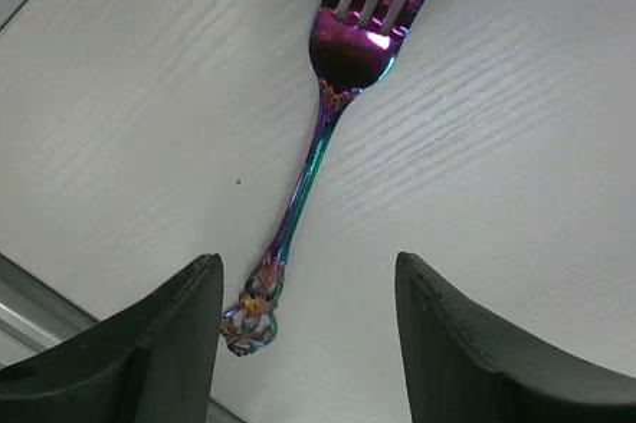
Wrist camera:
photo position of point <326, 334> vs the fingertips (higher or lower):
Lower.
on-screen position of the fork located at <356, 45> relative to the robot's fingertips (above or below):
Above.
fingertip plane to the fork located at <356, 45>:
2.3 inches.
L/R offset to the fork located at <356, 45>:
Right 0.5 inches.
